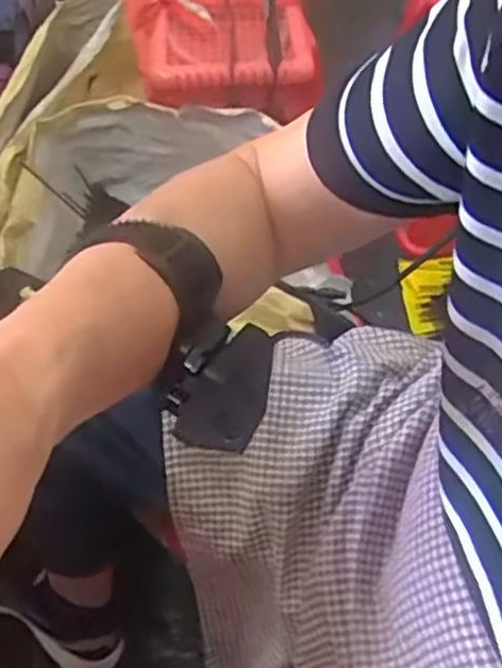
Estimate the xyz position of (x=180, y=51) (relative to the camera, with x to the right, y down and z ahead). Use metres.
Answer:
(-0.102, -0.410, 1.039)

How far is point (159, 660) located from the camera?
102.4 centimetres

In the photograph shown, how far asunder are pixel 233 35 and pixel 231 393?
90.2cm

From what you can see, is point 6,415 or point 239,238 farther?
point 239,238

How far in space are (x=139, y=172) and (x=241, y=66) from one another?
0.892 ft

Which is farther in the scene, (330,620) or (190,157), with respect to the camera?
(190,157)

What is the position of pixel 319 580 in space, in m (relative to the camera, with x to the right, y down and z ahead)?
(0.046, 0.167, 0.522)

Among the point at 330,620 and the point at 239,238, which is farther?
the point at 330,620

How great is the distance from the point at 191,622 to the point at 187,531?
566 millimetres

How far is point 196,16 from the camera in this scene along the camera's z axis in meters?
1.068

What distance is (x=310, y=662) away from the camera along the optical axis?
0.535m

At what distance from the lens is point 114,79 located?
0.889 m

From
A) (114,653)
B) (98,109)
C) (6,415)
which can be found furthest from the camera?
(114,653)

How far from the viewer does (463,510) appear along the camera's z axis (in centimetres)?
36.7

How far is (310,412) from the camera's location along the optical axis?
544 mm

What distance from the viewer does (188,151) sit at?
81.5 centimetres

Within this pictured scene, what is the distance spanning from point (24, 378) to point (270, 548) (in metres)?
0.382

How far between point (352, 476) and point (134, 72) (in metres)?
0.618

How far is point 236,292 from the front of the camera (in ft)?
1.192

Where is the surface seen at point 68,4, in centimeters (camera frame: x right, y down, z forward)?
(-21.0, -37.9, 81.5)

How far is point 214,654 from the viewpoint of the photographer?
653 mm

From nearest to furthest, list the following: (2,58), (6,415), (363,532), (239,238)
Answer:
(6,415), (239,238), (363,532), (2,58)

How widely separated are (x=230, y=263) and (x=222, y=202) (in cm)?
3.0
